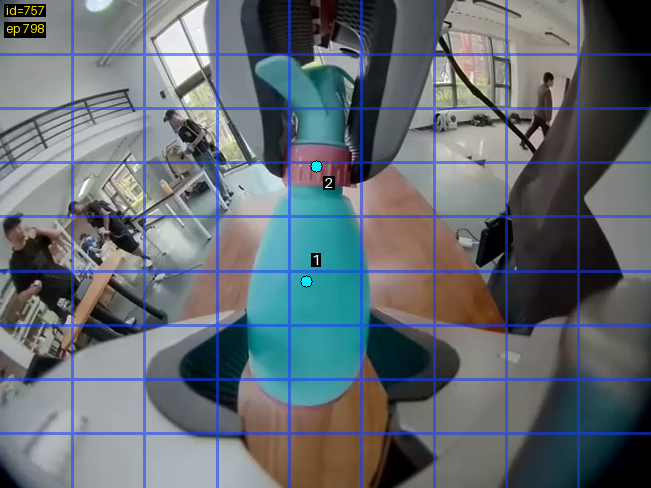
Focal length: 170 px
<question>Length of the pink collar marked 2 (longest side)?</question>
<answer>Around 1.0 inches.</answer>
